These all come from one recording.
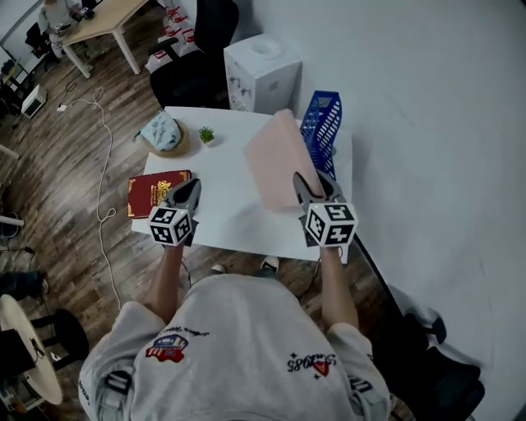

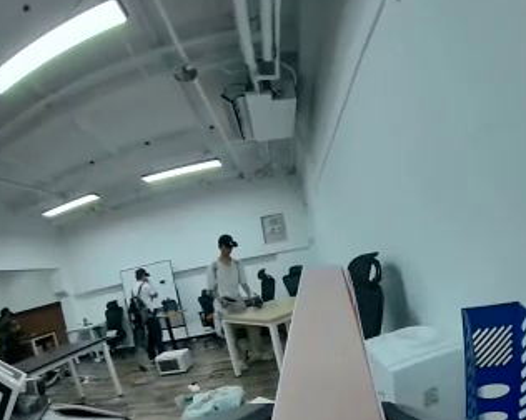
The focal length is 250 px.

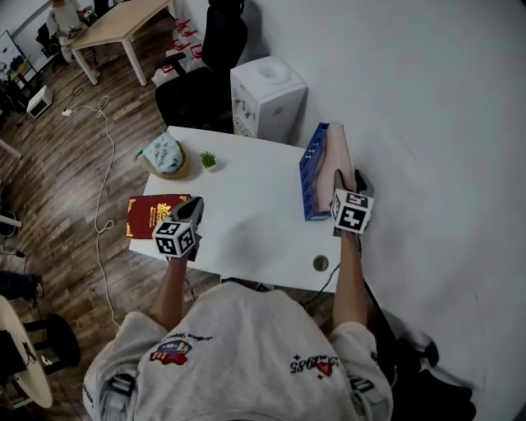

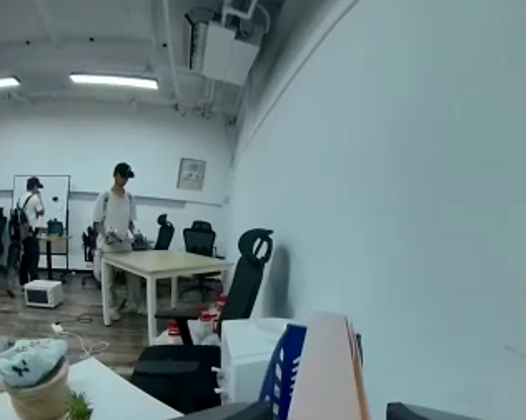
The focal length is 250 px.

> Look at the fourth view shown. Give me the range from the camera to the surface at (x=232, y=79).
2.98 m.
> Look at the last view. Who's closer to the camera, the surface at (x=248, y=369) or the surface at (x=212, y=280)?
The surface at (x=248, y=369).
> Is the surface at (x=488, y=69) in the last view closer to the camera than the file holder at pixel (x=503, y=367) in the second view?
No.
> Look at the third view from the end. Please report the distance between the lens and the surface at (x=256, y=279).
4.83 m.
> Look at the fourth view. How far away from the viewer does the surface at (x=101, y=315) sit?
2.80 m.
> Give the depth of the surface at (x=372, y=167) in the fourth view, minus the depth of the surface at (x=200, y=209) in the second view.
-4.60 m.
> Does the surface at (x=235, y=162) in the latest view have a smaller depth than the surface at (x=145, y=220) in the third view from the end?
Yes.
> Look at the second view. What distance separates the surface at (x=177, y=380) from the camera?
2.99 m.
